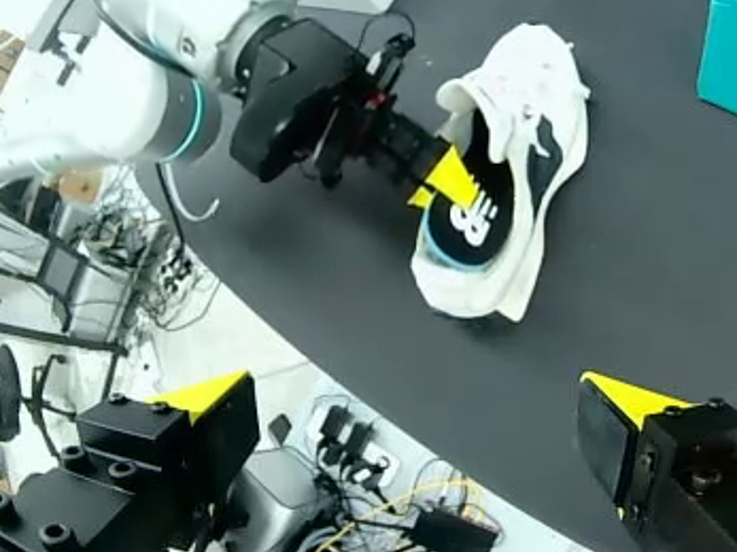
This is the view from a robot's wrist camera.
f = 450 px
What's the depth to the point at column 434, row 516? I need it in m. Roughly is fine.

That's 0.99m.

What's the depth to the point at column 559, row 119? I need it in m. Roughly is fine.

That's 0.34m.

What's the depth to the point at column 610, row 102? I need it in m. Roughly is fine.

That's 0.36m.

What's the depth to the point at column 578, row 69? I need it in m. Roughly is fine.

That's 0.38m.

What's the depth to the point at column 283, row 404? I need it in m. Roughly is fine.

That's 1.42m.

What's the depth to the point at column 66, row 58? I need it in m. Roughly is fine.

That's 2.22m.

